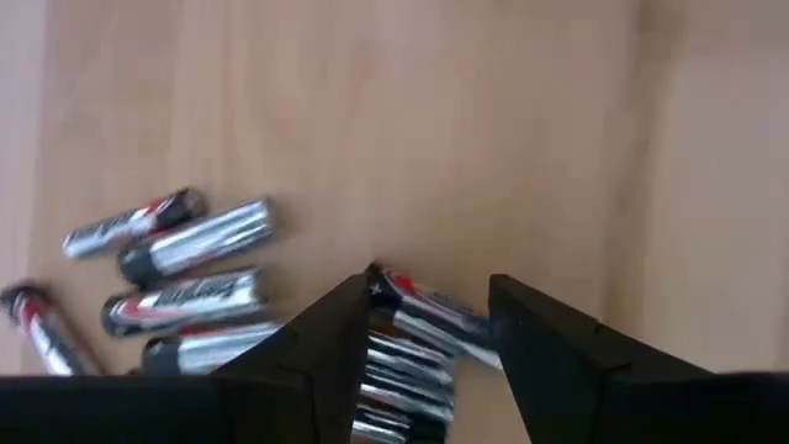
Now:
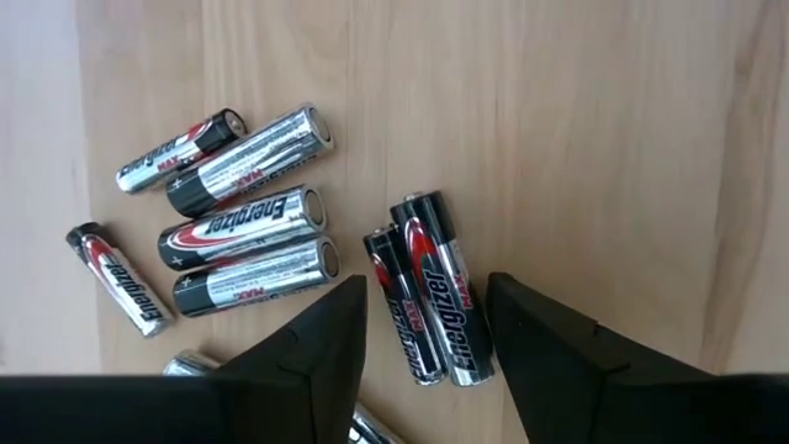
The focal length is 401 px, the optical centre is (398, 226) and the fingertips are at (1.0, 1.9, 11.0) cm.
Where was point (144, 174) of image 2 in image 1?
[96, 242]
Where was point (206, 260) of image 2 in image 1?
[151, 331]
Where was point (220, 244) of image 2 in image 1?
[167, 317]
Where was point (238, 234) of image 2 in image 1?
[187, 309]
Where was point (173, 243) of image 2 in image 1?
[118, 312]
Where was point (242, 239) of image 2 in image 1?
[190, 313]
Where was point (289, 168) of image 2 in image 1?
[242, 250]
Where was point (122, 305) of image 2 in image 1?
[49, 368]
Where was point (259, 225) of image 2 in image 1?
[208, 301]
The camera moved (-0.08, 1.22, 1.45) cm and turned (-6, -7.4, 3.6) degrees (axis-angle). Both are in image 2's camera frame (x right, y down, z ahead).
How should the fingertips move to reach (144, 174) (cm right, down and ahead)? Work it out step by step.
Match in image 1: (96, 242)
Lens distortion: small
Corrected for the turn = (96, 242) rotated by (6, 7.4, -3.6) degrees = (171, 216)
Parallax in y = 216 - 174 = 42 px
Pixels from centre = 216 - 226 = -10 px
Depth = (focal length × move down - pixels from centre × move ahead) / parallax = (401 × 1.22 - (-10) × 1.45) / 42 = (489.22 - (-14.5)) / 42 = 503.72 / 42 = 12.0 cm
Right of the camera = (x - centre x) × depth / focal length = (144 - 398) × 12.0 / 401 = -7.6 cm
Down from the camera = (y - centre y) × depth / focal length = (174 - 226) × 12.0 / 401 = -1.6 cm
Offset = (right, down, depth) - fingertips = (-7.6, -1.6, 12.0) - (1.0, 1.9, 11.0) = (-8.6, -3.5, 1.0) cm
Would closing now pinch that exact spot? no
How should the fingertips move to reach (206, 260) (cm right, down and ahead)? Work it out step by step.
Match in image 1: (151, 331)
Lens distortion: small
Corrected for the turn = (151, 331) rotated by (6, 7.4, -3.6) degrees = (227, 294)
Parallax in y = 294 - 260 = 34 px
Pixels from centre = 294 - 226 = 68 px
Depth = (focal length × move down - pixels from centre × move ahead) / parallax = (401 × 1.22 - 68 × 1.45) / 34 = (489.22 - 98.6) / 34 = 390.62 / 34 = 11.5 cm
Right of the camera = (x - centre x) × depth / focal length = (206 - 398) × 11.5 / 401 = -5.5 cm
Down from the camera = (y - centre y) × depth / focal length = (260 - 226) × 11.5 / 401 = 1.0 cm
Offset = (right, down, depth) - fingertips = (-5.5, 1.0, 11.5) - (1.0, 1.9, 11.0) = (-6.5, -0.9, 0.5) cm
Would closing now pinch that exact spot? no
